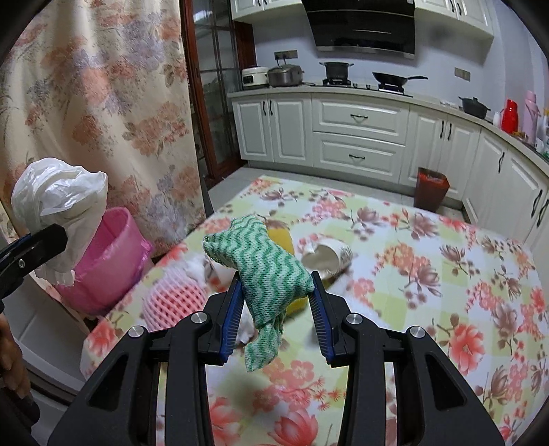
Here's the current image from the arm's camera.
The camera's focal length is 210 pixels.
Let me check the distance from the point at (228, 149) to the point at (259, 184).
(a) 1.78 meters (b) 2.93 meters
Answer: (a) 1.78 meters
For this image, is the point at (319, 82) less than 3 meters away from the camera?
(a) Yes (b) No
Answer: (a) Yes
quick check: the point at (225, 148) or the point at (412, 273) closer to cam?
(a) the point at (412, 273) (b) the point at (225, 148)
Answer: (a) the point at (412, 273)
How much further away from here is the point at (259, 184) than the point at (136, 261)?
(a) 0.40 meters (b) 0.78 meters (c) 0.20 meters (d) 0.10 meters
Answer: (c) 0.20 meters
